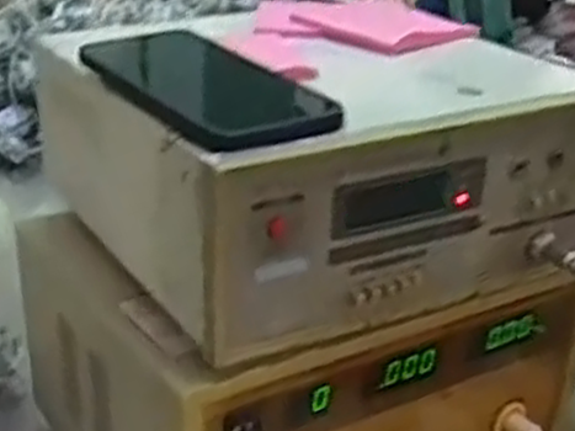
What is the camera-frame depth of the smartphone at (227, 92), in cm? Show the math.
Opposite edges: (79, 49), (342, 126)
Physical span across the view ≈ 14.7 cm
Span in the image = √((342 − 79)² + (126 − 49)²) = 274 px
Focal length ≈ 930 px
Distance = focal length × physical span ÷ span in the image = 930 × 14.7 ÷ 274 = 49.9 cm
